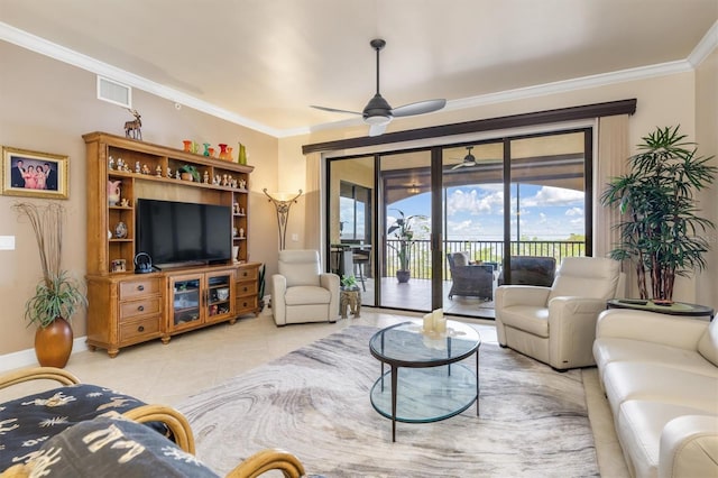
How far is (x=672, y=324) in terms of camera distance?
2232 mm

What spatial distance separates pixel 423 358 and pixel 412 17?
261 cm

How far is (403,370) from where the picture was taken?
2752 millimetres

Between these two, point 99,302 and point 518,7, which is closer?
point 518,7

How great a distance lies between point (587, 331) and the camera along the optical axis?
299 cm

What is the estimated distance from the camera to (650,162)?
135 inches

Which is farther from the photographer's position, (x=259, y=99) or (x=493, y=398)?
(x=259, y=99)

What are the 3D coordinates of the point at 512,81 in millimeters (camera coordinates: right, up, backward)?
(1752, 1804, -4137)

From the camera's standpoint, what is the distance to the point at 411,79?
404 centimetres

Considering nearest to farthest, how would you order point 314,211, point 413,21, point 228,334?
point 413,21 → point 228,334 → point 314,211

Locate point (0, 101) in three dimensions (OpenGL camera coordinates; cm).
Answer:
(-302, 116, -304)

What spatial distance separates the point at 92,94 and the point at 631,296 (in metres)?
6.01

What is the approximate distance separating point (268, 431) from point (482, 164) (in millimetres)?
4063

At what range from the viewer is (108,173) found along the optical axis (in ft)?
11.6

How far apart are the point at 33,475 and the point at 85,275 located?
12.0 feet

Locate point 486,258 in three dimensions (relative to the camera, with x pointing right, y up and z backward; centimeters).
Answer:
(171, -26, -484)

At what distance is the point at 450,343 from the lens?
242 cm

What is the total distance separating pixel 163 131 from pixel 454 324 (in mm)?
3949

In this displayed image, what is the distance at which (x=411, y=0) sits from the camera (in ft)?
8.88

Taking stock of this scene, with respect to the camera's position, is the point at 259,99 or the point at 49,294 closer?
the point at 49,294

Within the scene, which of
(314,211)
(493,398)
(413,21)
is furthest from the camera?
(314,211)

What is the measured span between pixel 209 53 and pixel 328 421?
3414 mm

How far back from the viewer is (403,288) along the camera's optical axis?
18.1 feet
